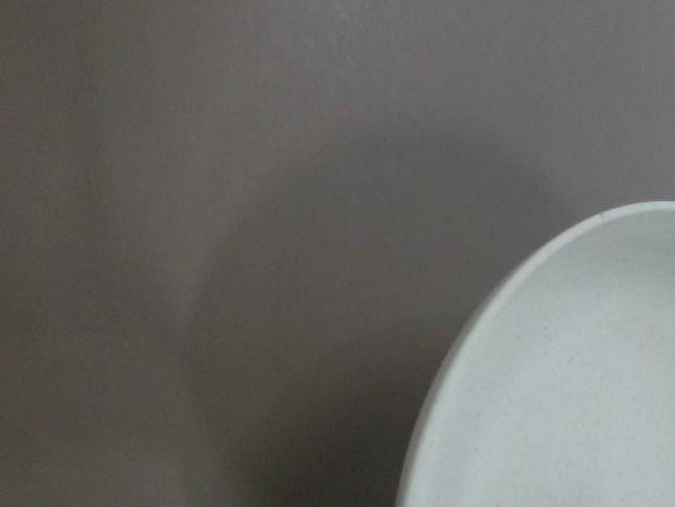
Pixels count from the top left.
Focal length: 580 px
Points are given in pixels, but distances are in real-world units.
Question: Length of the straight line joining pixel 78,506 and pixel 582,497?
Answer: 16.5 cm.

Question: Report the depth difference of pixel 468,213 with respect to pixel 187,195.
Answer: 4.6 cm.

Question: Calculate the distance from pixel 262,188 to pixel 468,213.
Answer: 9.0 cm.

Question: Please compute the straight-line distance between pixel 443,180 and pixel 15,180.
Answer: 15.4 cm.

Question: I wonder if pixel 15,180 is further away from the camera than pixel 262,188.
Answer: No.

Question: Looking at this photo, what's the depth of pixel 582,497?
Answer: 19.9 cm.

